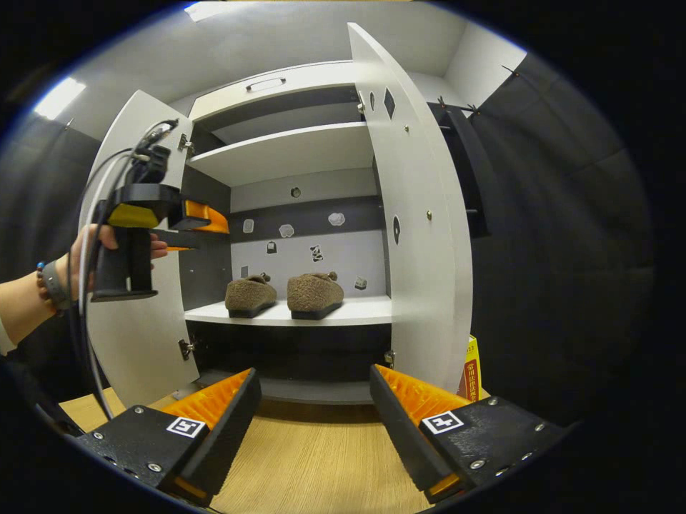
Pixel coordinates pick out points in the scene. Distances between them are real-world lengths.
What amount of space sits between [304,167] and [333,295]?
17.80 inches

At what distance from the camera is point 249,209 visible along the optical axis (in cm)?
70.6

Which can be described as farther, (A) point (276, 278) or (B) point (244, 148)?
(A) point (276, 278)

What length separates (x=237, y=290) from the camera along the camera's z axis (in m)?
0.41

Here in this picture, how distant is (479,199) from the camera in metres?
0.77

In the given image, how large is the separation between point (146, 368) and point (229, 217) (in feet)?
1.96

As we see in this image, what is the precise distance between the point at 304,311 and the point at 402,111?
0.37 meters

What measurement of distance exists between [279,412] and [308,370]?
15.9cm

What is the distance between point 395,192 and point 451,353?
23.9 cm

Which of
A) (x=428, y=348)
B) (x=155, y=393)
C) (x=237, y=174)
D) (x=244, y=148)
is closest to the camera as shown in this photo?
(x=428, y=348)

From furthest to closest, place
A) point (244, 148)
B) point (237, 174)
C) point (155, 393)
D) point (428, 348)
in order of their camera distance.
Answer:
point (237, 174) → point (244, 148) → point (155, 393) → point (428, 348)

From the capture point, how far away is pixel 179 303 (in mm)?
422

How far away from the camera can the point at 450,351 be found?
14.0cm

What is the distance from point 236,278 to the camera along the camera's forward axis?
70.3 cm

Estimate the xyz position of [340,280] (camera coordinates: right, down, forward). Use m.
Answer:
(-0.007, 0.083, 0.691)

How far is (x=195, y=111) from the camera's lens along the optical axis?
0.43 metres

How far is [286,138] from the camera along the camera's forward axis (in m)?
0.46

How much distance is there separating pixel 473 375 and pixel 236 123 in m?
0.98

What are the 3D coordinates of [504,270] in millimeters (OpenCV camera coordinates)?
(649, 52, 732)

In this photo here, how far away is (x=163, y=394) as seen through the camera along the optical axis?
0.958ft

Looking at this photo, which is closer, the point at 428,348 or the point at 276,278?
the point at 428,348

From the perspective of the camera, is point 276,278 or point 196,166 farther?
point 276,278

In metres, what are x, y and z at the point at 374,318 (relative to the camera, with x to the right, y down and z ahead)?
(0.060, 0.125, 0.397)
